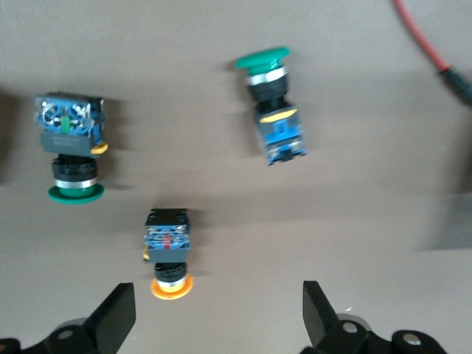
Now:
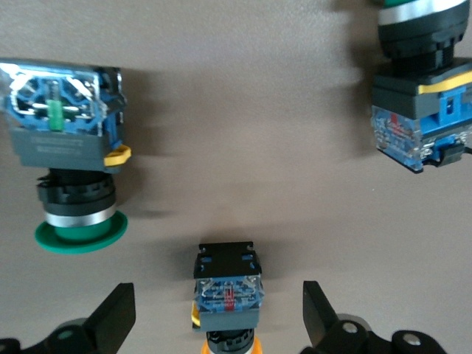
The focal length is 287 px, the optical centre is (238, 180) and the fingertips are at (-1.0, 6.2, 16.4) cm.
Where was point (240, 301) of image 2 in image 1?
[173, 242]
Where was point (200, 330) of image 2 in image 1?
[149, 262]
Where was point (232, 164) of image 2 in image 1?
[172, 157]
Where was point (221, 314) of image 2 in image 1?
[161, 250]
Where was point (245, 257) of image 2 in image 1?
[179, 216]
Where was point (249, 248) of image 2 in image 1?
[183, 211]
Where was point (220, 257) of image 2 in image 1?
[163, 215]
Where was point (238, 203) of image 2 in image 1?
[176, 182]
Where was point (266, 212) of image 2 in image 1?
[194, 188]
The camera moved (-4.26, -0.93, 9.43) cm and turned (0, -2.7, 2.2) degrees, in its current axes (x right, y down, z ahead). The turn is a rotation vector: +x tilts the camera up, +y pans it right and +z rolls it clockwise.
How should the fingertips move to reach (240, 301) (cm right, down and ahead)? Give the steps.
Match in image 1: (173, 242)
Lens distortion: small
With the camera's turn undone = (173, 242) rotated by (0, 2.7, -2.2) degrees = (189, 244)
Shift in y = 244 − 301 = -57 px
Pixels from centre = 244 − 180 = 64 px
Depth = (focal length × move down − pixels from centre × move ahead) / shift = (287 × (-0.93) − 64 × 9.43) / (-57) = (-266.91 − 603.52) / (-57) = -870.43 / (-57) = 15.3 cm
Right of the camera = (x − centre x) × depth / focal length = (240 − 238) × 15.3 / 287 = 0.1 cm
Down from the camera = (y − centre y) × depth / focal length = (301 − 180) × 15.3 / 287 = 6.5 cm
From the fingertips = (right, down, depth) − fingertips = (0.1, 6.5, 15.3) − (-1.0, 6.2, 16.4) = (1.1, 0.3, -1.1) cm
Between the fingers? yes
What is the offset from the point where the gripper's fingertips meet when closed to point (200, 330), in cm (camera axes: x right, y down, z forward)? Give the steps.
Match in image 1: (149, 262)
Lens distortion: small
With the camera's turn undone = (149, 262) rotated by (0, 2.7, -2.2) degrees = (167, 264)
Shift in y = 264 − 330 = -66 px
Pixels from centre = 264 − 180 = 84 px
Depth = (focal length × move down − pixels from centre × move ahead) / shift = (287 × (-0.93) − 84 × 9.43) / (-66) = (-266.91 − 792.12) / (-66) = -1059.03 / (-66) = 16.0 cm
Right of the camera = (x − centre x) × depth / focal length = (200 − 238) × 16.0 / 287 = -2.1 cm
Down from the camera = (y − centre y) × depth / focal length = (330 − 180) × 16.0 / 287 = 8.4 cm
From the fingertips = (right, down, depth) − fingertips = (-2.1, 8.4, 16.0) − (-1.0, 6.2, 16.4) = (-1.1, 2.2, -0.4) cm
Between the fingers? no
